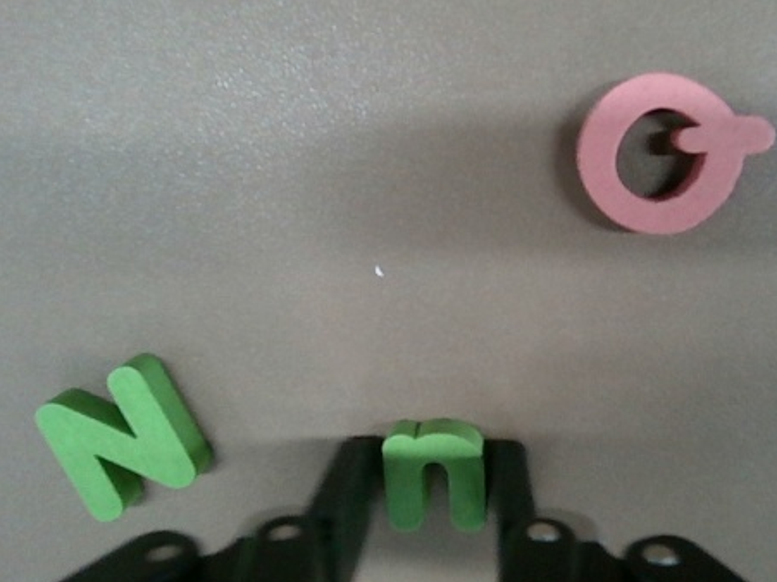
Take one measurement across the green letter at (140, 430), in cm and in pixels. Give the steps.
Physical size ≈ 3.2 cm
Edge pixels: (66, 473), (184, 405)
Apparent size = sqrt((184 - 66)^2 + (473 - 405)^2) = 136 px
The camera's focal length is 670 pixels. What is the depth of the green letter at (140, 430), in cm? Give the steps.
Depth = focal length * physical size / apparent size = 670 * 3.2 / 136 = 15.8 cm
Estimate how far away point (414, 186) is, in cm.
14.7
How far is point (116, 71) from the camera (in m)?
0.146
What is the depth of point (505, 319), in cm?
15.1
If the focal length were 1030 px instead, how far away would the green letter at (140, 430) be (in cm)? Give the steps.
Depth = focal length * physical size / apparent size = 1030 * 3.2 / 136 = 24.2 cm
